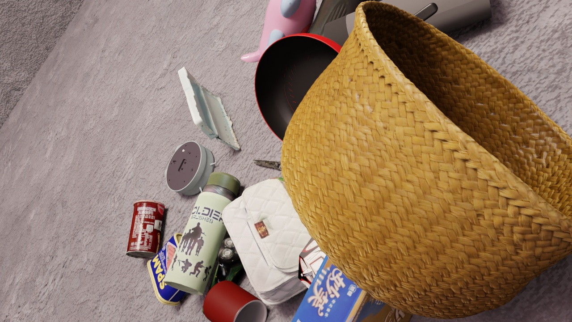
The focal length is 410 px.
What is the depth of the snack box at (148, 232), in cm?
94.5
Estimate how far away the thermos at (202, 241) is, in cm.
78.3
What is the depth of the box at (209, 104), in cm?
90.1
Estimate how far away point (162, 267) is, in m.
0.810
